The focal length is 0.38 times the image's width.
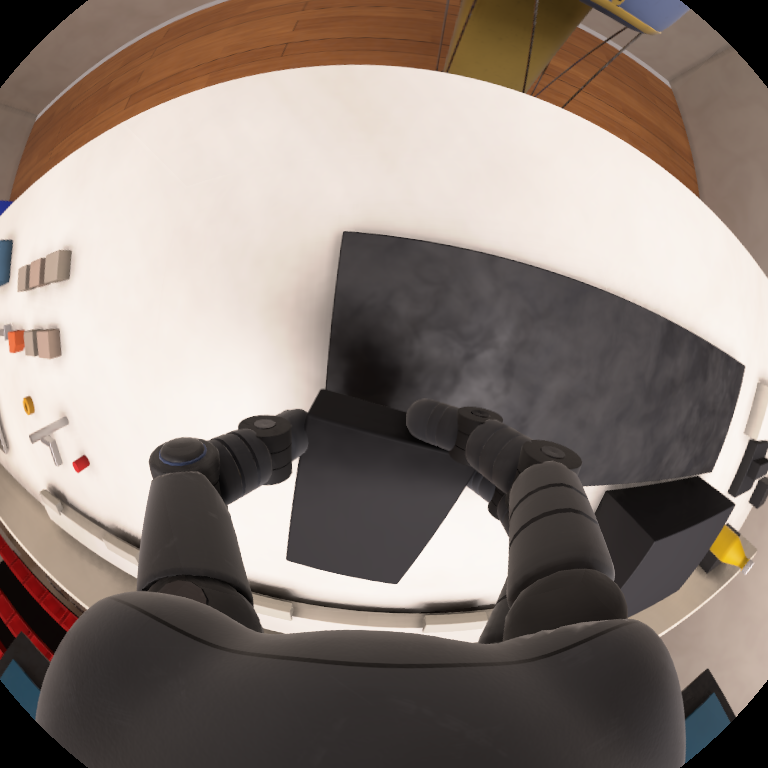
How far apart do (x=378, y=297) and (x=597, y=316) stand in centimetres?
21.3

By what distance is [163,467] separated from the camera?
0.072m

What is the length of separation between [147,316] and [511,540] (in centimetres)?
37.8

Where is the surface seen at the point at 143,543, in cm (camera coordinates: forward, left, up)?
(4.6, 5.8, -3.8)

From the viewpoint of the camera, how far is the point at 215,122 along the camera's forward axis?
0.193m

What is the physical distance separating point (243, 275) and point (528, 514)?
11.23 inches

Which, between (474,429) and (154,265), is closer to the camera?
(474,429)

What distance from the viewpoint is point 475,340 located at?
9.30 inches

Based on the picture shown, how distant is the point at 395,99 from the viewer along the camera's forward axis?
19.4 centimetres

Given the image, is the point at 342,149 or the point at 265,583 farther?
the point at 265,583

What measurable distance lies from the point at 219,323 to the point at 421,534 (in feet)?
0.854

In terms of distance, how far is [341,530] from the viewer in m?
0.165

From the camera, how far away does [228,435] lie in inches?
4.05

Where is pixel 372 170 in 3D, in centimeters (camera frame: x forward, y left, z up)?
(21.9, 1.1, 19.6)

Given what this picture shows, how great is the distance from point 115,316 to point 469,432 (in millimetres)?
411

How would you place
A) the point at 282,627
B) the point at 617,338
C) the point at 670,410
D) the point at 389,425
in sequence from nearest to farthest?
the point at 389,425 → the point at 617,338 → the point at 670,410 → the point at 282,627

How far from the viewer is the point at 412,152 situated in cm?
21.3

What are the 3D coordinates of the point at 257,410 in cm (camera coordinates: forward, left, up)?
(28.1, 13.0, -2.7)

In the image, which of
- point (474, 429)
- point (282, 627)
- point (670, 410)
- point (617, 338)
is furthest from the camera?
point (282, 627)

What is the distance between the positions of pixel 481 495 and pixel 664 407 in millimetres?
333

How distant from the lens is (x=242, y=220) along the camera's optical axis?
230 mm

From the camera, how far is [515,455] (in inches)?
3.68

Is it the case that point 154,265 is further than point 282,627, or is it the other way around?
point 282,627
